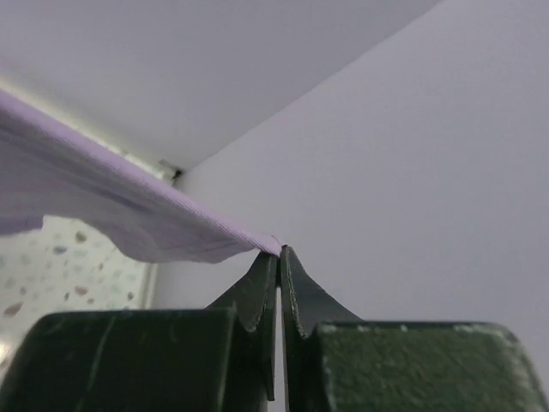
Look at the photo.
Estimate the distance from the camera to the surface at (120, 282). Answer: about 0.591m
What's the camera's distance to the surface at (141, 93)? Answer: about 0.595m
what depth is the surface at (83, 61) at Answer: about 0.536m
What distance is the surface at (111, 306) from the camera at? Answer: about 0.566m
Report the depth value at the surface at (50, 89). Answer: about 0.581m
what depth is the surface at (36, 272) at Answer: about 0.500m
